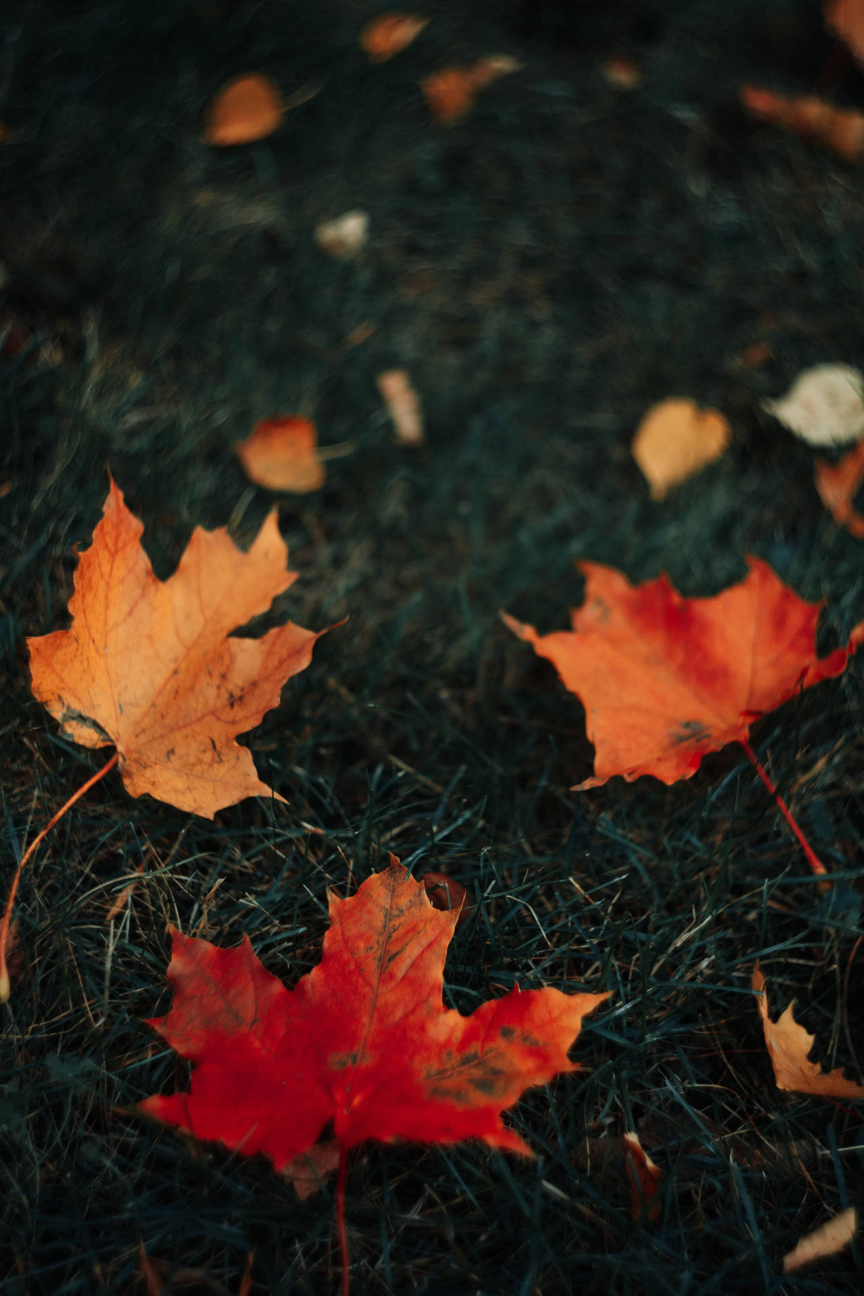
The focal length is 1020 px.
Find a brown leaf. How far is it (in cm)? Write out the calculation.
Pixel: (678, 442)
Edge pixels: (641, 470), (720, 414)
Apparent size = √((720 - 641)² + (470 - 414)²) = 97 px
Actual size ≈ 3.6 cm
Distance = focal length · actual size / apparent size = 1020 · 3.6 / 97 = 37.9 cm
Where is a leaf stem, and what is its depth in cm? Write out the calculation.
Pixel: (786, 814)
Edge pixels: (744, 743), (821, 875)
Apparent size = √((821 - 744)² + (875 - 743)²) = 153 px
Actual size ≈ 4.1 cm
Distance = focal length · actual size / apparent size = 1020 · 4.1 / 153 = 27.3 cm
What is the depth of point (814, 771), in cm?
29.2
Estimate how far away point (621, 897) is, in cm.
27.8
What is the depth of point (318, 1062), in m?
0.227
